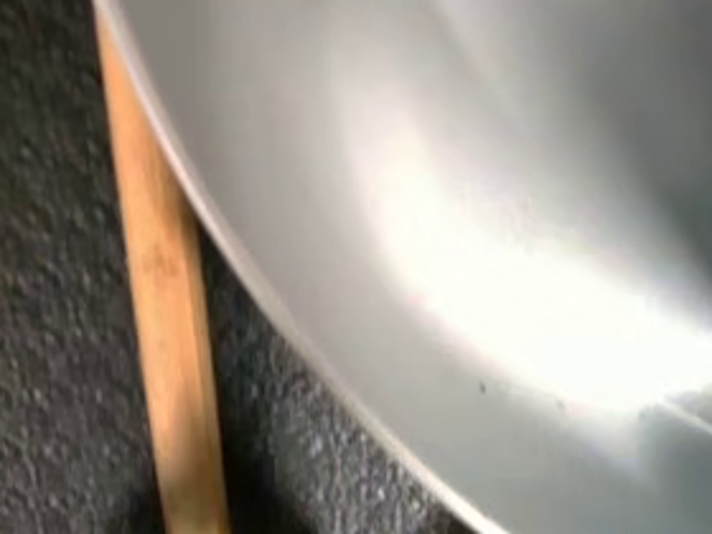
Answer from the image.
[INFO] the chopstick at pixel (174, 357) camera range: 8.3 centimeters
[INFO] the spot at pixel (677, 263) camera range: 8.7 centimeters
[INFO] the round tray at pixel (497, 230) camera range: 8.1 centimeters
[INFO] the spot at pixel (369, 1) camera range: 7.4 centimeters
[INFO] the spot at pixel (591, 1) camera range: 8.0 centimeters
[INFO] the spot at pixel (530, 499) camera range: 7.5 centimeters
